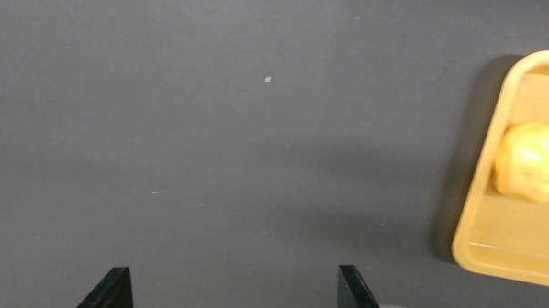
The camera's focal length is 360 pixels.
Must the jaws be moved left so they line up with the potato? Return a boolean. False
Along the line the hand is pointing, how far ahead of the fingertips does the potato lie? About 8.5 inches.
